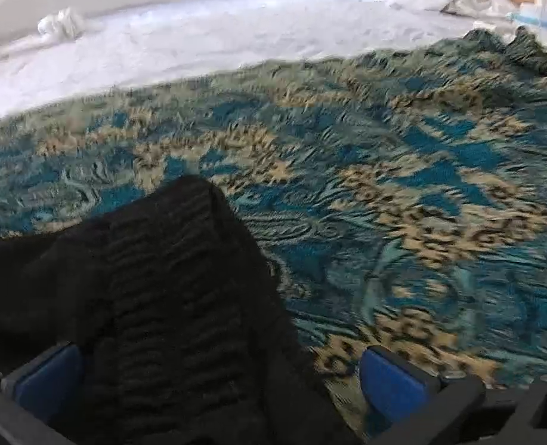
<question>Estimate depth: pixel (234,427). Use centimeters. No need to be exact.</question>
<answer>about 11 cm</answer>
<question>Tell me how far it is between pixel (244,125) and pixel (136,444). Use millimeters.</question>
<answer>about 294 mm</answer>
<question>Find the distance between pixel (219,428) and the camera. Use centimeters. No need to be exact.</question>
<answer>about 11 cm</answer>
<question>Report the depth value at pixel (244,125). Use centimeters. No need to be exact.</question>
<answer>about 36 cm</answer>
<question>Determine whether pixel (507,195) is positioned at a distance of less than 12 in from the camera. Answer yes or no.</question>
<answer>yes</answer>
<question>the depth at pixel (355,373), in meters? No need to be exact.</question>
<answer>about 0.16 m</answer>
